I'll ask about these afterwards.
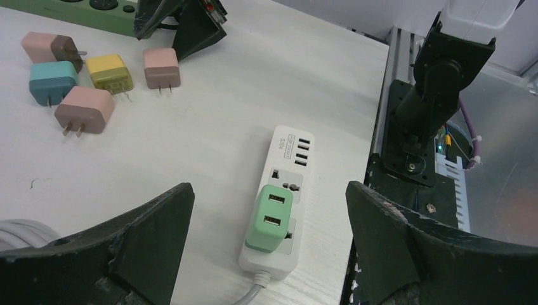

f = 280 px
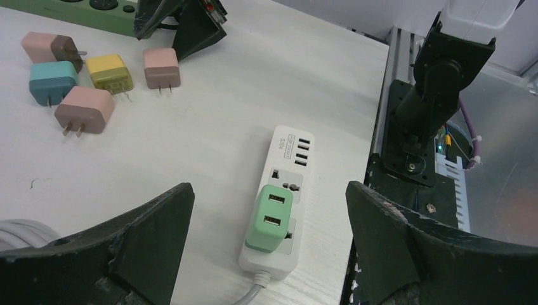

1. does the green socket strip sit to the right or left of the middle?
Left
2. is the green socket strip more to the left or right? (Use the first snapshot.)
Left
